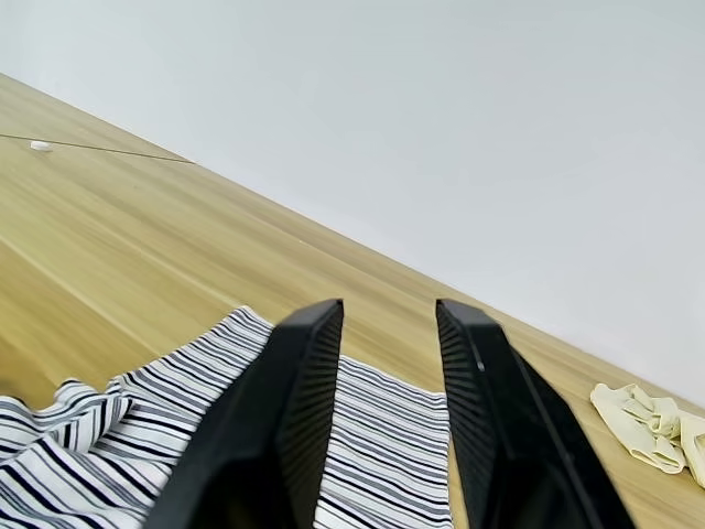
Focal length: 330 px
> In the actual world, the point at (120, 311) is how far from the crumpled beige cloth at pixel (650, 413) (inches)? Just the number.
27
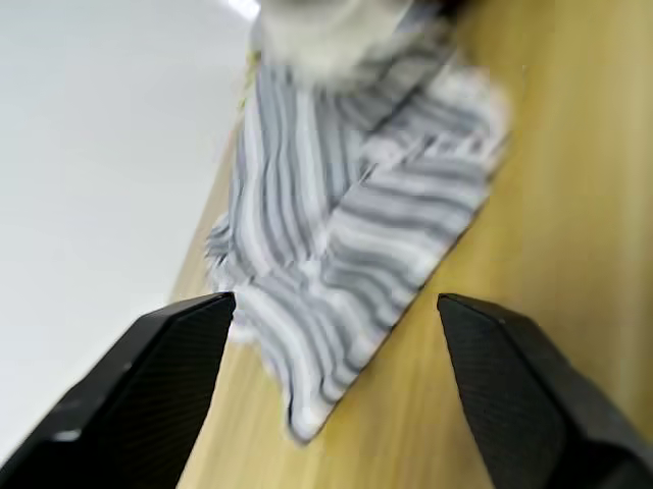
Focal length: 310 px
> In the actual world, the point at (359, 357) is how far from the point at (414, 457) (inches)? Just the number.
2
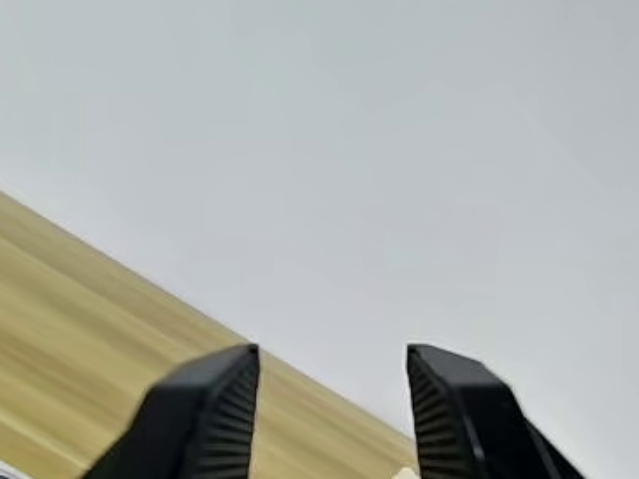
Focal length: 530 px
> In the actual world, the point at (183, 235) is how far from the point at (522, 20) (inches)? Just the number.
19
